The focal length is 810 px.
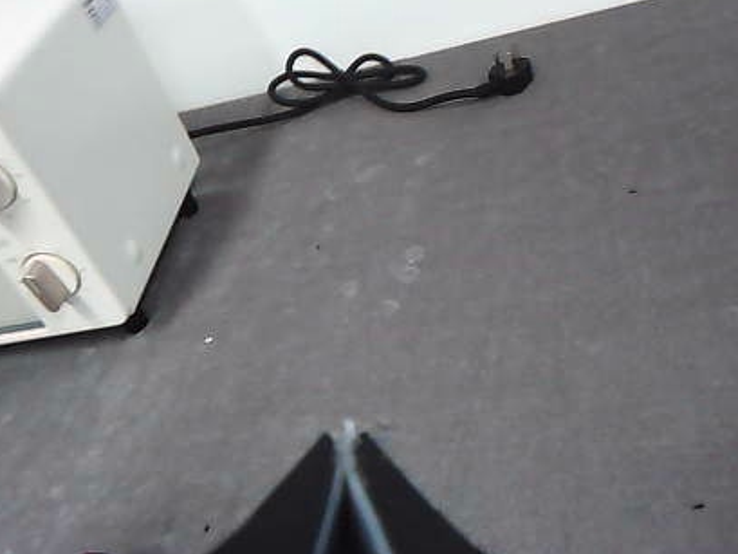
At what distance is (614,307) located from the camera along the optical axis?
1.562ft

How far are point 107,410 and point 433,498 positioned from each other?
9.52 inches

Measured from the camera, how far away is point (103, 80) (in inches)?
22.51

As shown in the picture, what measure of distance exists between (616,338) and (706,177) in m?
0.152

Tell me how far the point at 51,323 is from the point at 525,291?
321mm

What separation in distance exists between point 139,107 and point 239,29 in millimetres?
221

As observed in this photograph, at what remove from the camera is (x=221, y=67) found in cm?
82.9

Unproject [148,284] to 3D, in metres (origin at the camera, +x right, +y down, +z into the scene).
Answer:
(-0.173, 0.006, 0.634)

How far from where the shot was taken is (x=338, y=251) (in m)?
0.596

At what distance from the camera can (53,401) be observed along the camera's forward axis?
0.557 m

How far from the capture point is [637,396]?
42.4cm

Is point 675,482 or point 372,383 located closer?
point 675,482

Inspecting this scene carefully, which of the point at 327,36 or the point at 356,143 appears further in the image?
the point at 327,36

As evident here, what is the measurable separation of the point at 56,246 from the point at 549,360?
310 mm

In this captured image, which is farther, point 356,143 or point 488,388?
point 356,143

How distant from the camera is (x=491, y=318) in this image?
497 mm

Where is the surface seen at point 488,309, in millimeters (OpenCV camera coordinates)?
(74, 20, 505)

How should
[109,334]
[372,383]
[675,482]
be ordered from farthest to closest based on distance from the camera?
1. [109,334]
2. [372,383]
3. [675,482]

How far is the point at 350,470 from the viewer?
112 millimetres

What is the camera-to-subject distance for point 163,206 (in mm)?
629

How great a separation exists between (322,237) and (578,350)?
23.1cm

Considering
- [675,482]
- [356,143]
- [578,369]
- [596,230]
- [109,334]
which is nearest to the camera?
[675,482]

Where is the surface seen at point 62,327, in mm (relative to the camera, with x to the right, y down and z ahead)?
(-213, 35, 559)
